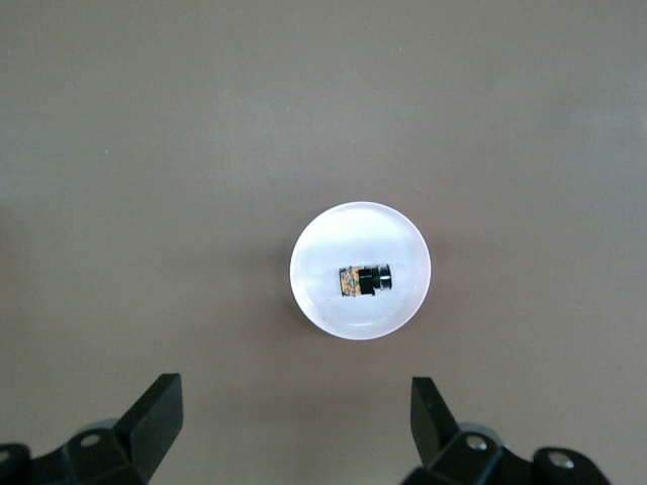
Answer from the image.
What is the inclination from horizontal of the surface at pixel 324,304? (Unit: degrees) 6
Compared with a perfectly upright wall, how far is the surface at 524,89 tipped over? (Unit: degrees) 90
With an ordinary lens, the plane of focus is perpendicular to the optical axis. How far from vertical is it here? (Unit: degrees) 82
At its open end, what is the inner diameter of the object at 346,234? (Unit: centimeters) 17
